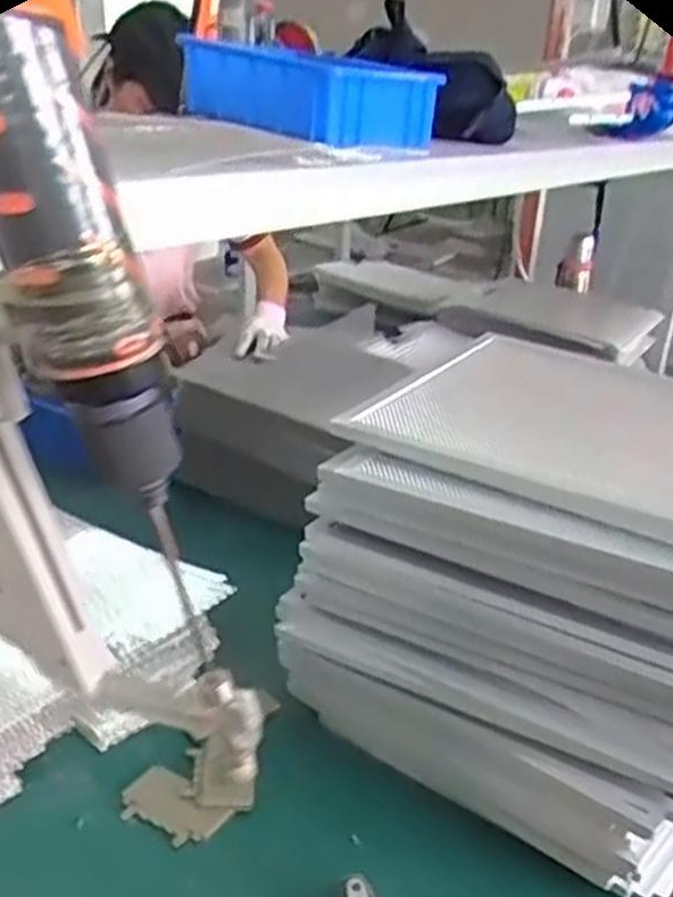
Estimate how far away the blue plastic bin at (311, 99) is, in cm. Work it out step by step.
Opposite edges: (182, 77), (433, 118)
True span ≈ 27.8 cm
Apparent span = √((433 − 182)² + (118 − 77)²) = 254 px
Focal length ≈ 890 px
Depth = focal length × true span / apparent span = 890 × 27.8 / 254 = 97.4 cm
